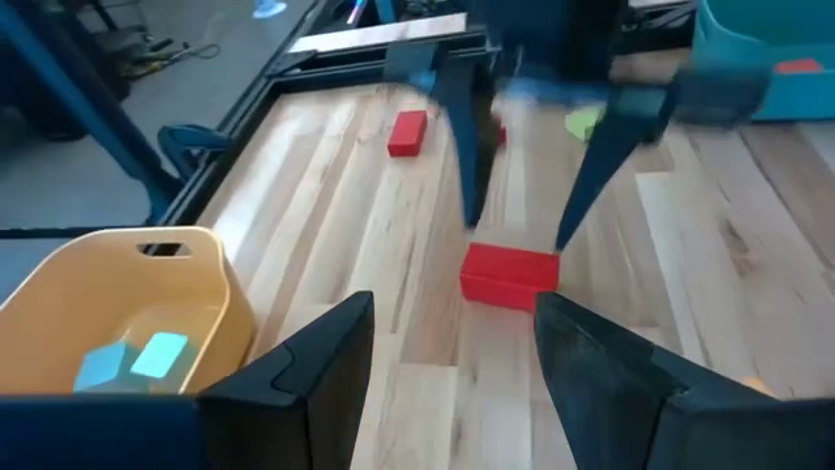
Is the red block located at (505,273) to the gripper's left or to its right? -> right
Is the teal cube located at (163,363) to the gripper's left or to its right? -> left
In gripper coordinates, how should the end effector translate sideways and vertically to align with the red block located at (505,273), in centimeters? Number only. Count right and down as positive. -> (4.4, 5.8)
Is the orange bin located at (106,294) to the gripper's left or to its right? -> left
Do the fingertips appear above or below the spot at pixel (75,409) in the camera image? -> above
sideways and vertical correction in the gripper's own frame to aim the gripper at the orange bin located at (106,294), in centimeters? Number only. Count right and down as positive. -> (-25.0, 9.4)
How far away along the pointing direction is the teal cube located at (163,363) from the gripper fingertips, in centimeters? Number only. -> 13.0
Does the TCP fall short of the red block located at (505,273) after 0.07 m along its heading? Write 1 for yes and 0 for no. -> 1
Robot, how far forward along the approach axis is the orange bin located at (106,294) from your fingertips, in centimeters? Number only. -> 18.8
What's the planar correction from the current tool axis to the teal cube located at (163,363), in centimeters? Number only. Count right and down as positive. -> (-17.6, 11.3)
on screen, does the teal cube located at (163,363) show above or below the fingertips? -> below
